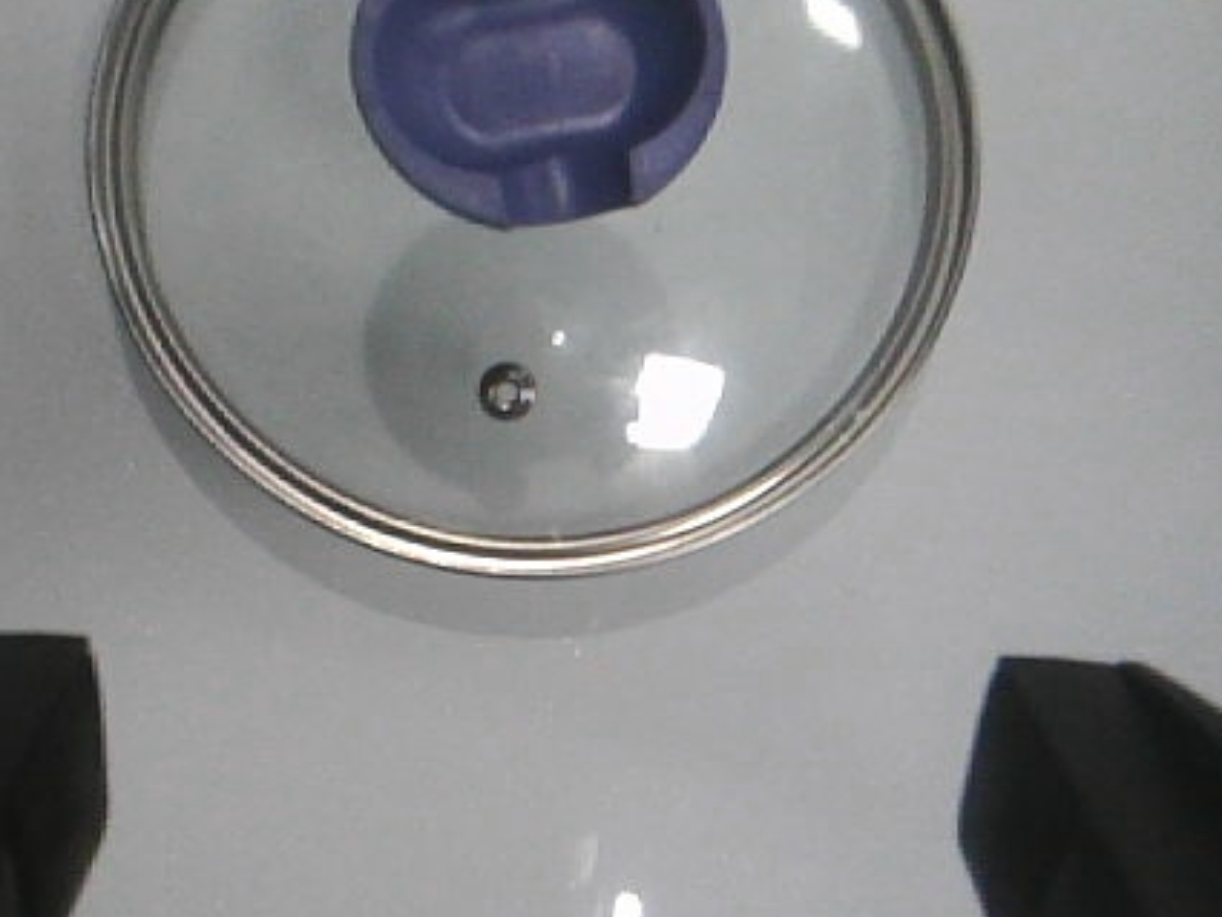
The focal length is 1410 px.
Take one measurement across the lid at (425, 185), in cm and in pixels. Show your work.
Physical size: about 17.2 cm
Endpoints: (90, 185), (973, 185)
Apparent size = 973 - 90 = 883 px
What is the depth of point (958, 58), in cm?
27.5
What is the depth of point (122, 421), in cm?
27.7
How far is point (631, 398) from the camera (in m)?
0.28
